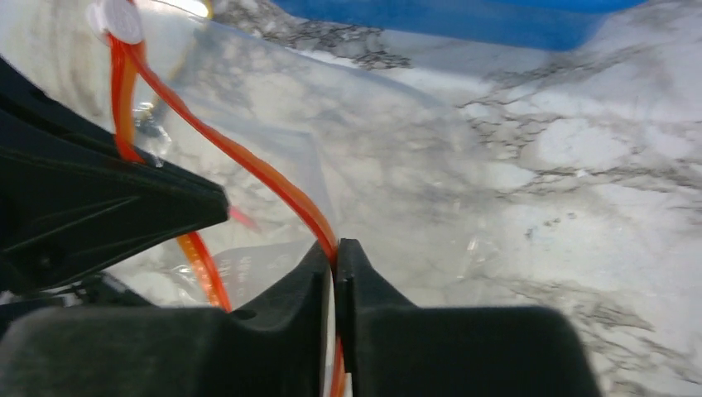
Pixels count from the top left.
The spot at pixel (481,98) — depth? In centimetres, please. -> 33.9 cm
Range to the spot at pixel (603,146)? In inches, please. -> 11.6 in
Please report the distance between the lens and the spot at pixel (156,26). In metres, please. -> 0.451 m
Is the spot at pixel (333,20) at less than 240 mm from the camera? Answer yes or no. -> No
